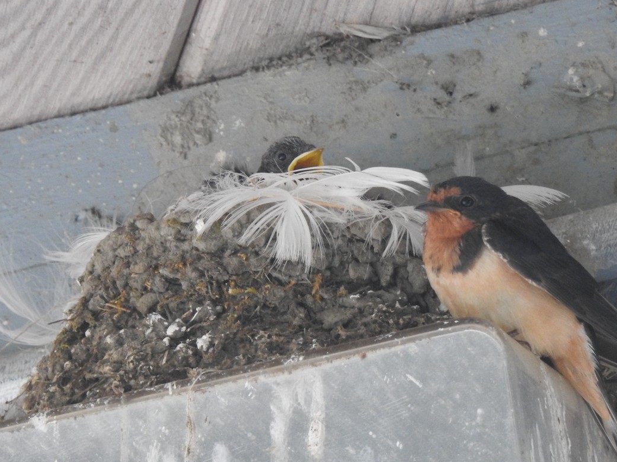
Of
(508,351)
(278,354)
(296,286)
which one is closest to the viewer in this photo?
(508,351)

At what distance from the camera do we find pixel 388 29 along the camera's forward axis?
2.79m

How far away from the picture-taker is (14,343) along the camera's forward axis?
2.80 m

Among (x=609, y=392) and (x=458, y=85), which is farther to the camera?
(x=458, y=85)

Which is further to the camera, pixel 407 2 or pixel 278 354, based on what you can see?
pixel 407 2

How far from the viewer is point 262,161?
2.98 metres

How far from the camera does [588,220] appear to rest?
2227 millimetres

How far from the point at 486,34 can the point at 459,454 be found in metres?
1.73

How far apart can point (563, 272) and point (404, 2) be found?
113cm

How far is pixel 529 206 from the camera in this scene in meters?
2.44

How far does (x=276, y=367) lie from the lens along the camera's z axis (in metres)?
1.57

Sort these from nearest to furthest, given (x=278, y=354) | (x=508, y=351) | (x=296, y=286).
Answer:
1. (x=508, y=351)
2. (x=278, y=354)
3. (x=296, y=286)

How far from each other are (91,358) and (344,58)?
133 centimetres

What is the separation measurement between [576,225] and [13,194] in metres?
1.97

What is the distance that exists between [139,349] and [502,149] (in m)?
1.35

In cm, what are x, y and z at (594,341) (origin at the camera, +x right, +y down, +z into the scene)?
(74, 28, 209)

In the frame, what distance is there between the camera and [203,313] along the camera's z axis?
2.23 m

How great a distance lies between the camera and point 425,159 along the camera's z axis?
108 inches

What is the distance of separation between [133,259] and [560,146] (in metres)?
1.40

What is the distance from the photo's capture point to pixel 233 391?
158cm

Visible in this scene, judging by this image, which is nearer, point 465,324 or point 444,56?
point 465,324

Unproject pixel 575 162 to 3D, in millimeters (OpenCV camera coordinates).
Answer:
(848, -218, 2573)

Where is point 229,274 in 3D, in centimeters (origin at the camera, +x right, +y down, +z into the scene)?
(-23, 13, 238)
